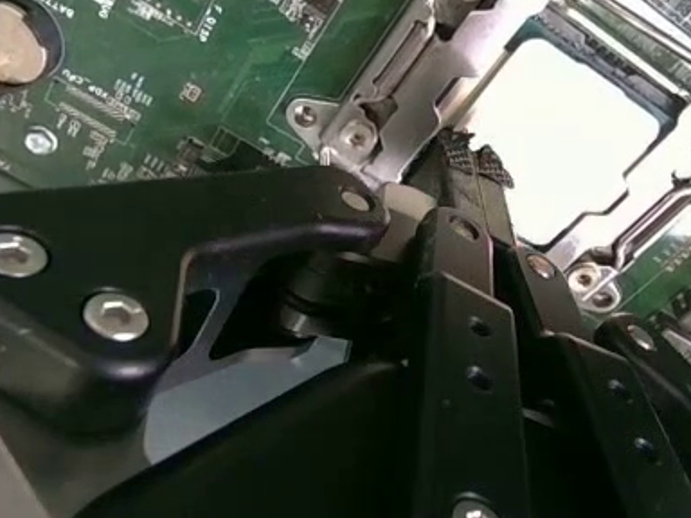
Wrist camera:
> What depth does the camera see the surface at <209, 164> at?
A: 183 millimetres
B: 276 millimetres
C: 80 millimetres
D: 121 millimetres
A
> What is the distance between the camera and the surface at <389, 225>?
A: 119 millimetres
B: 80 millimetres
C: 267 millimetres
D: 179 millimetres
A
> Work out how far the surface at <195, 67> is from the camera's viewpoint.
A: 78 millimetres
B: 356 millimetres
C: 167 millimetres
C
